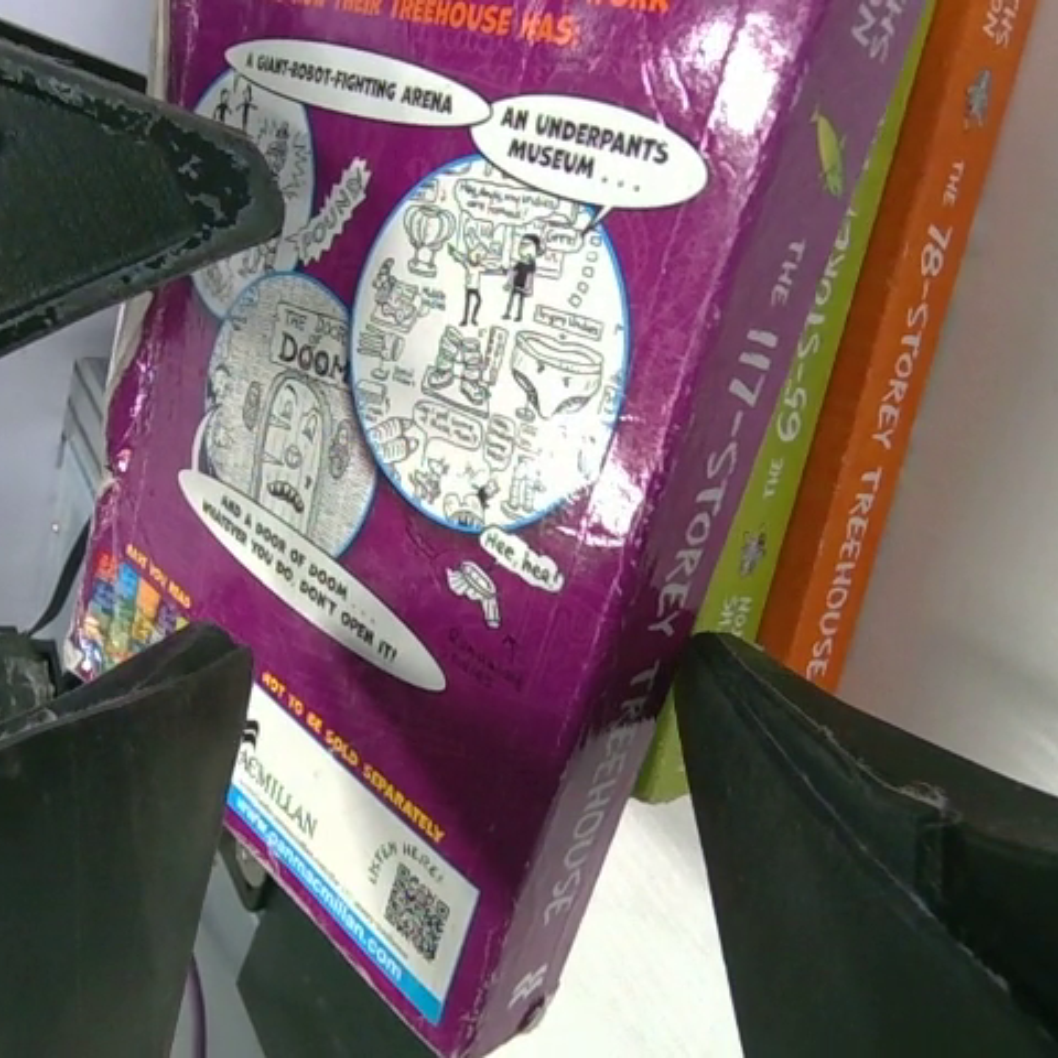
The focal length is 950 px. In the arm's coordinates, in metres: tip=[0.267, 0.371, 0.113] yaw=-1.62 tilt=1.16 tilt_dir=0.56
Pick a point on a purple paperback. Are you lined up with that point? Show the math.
Purple paperback: at (444, 397)
Going straight down, the gripper lands at: (457, 641)
Offset right in the image ≈ 0.007 m
Offset up in the image ≈ 0.036 m
Image right, in the arm's axes = (cos(yaw), sin(yaw)) = (cos(-1.62), sin(-1.62)) = (-0.049, -0.999)
Image up, in the arm's axes = (-sin(yaw), cos(yaw)) = (0.999, -0.049)
Move = offset right × image right + offset up × image up = 0.007 × (-0.049, -0.999) + 0.036 × (0.999, -0.049) = (0.036, -0.009) m
Target = tip + move = (0.267, 0.371) + (0.036, -0.009) = (0.303, 0.362) m
Length of the move = √(0.036² + (-0.009)²) = 0.037 m
Lined up (within 0.02 m)? 0.037 ≥ 0.02, so no
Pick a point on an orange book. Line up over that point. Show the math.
Orange book: at (911, 254)
Going straight down, the gripper lands at: (457, 641)
Offset right in the image ≈ 0.030 m
Offset up in the image ≈ 0.069 m
Image right, in the arm's axes = (cos(yaw), sin(yaw)) = (cos(-1.62), sin(-1.62)) = (-0.049, -0.999)
Image up, in the arm's axes = (-sin(yaw), cos(yaw)) = (0.999, -0.049)
Move = offset right × image right + offset up × image up = 0.030 × (-0.049, -0.999) + 0.069 × (0.999, -0.049) = (0.067, -0.033) m
Target = tip + move = (0.267, 0.371) + (0.067, -0.033) = (0.334, 0.338) m
Length of the move = √(0.067² + (-0.033)²) = 0.075 m
Lined up before moving (within 0.02 m)? 0.075 ≥ 0.02, so no
